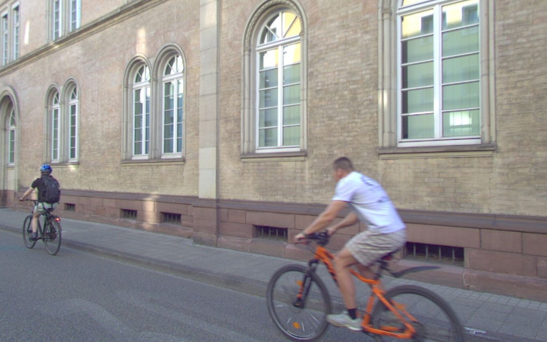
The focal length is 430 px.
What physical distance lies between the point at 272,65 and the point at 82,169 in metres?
7.66

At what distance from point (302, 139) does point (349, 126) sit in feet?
5.17

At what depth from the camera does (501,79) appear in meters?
5.57

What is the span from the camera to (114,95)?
1207 cm

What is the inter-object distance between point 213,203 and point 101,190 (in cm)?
532

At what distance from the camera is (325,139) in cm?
721

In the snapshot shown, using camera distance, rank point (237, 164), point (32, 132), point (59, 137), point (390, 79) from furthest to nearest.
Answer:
1. point (32, 132)
2. point (59, 137)
3. point (237, 164)
4. point (390, 79)

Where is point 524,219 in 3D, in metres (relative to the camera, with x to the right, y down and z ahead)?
(2.99, 0.56, 5.46)

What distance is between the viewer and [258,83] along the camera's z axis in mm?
8458

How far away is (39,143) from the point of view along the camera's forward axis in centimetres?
1532

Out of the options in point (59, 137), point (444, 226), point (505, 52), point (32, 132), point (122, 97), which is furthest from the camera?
point (32, 132)

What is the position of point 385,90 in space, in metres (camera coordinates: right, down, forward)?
(1.64, -1.16, 6.57)

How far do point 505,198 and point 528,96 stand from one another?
1216 millimetres

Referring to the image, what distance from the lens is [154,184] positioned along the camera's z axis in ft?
35.3

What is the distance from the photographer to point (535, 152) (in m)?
5.38

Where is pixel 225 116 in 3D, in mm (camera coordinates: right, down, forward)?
(-982, -1059, 8694)

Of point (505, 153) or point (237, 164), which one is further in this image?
point (237, 164)

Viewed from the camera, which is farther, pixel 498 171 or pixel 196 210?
pixel 196 210

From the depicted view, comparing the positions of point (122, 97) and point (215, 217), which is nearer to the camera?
point (215, 217)

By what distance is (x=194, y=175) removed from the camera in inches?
386

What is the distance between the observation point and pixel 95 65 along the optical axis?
12.8 metres

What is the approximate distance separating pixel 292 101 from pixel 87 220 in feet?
25.4

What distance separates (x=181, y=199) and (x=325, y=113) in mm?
4440
